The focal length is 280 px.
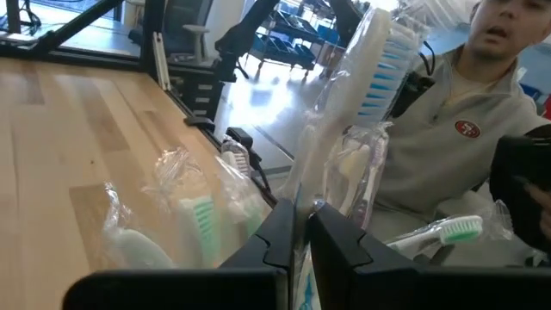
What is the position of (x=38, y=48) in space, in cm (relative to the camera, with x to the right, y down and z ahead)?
(-49.9, -22.8, 57.6)

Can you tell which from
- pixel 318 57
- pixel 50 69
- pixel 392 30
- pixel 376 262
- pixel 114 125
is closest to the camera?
pixel 376 262

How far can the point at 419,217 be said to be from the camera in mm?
901

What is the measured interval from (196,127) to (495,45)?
0.70 m

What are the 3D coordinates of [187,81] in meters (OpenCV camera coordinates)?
(-0.263, -0.223, 0.813)

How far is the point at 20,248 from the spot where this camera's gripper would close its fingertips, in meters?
0.28

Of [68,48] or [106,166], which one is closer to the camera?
[106,166]

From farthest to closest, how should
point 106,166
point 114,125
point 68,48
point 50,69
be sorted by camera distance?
1. point 68,48
2. point 50,69
3. point 114,125
4. point 106,166

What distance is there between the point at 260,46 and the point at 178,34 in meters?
2.26

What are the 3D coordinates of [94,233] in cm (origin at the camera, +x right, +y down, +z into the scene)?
(-18.8, 7.8, 28.4)

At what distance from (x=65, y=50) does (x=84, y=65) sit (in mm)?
47

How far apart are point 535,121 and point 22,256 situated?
964 mm

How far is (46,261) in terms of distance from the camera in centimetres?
24.6

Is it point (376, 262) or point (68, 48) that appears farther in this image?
point (68, 48)

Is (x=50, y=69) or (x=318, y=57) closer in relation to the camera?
(x=50, y=69)

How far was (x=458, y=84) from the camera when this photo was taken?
74.5 centimetres

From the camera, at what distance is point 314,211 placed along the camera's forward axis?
0.300ft

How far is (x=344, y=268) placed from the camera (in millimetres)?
62

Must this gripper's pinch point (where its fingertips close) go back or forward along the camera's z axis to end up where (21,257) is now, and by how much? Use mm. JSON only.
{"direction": "forward", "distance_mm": 132}

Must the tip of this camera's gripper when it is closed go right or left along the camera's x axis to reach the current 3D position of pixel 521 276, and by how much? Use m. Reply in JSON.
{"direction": "right", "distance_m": 0.021}

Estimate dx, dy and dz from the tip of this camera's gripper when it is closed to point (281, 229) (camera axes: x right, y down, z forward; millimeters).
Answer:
(-9, 1, -33)

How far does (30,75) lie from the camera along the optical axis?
52.8 cm

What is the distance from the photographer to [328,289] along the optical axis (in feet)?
0.24

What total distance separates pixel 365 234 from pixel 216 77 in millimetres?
861

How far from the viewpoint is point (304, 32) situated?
475.3 cm

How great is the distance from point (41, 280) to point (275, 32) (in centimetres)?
480.4

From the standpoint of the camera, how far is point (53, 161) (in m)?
0.35
